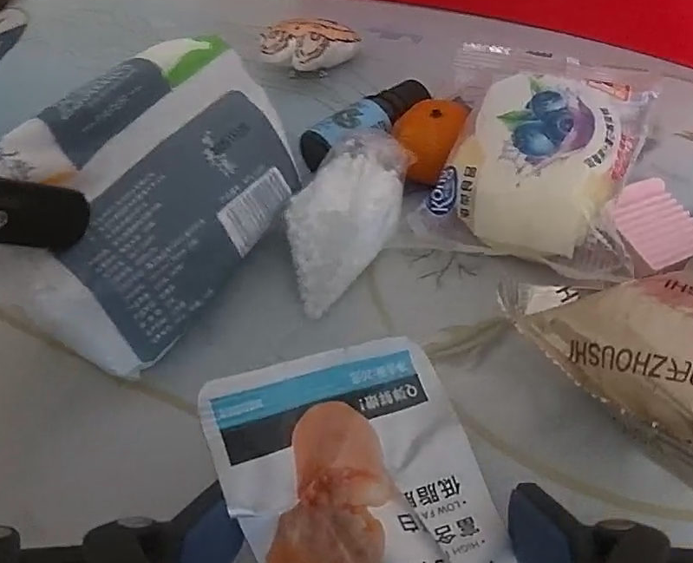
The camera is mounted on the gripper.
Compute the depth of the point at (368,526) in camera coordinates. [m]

0.126 metres

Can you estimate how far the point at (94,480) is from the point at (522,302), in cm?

14.6 centimetres

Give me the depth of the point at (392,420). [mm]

146 millimetres

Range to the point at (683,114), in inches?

11.2 inches

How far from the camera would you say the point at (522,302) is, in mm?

191 millimetres

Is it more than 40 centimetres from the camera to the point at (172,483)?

nope

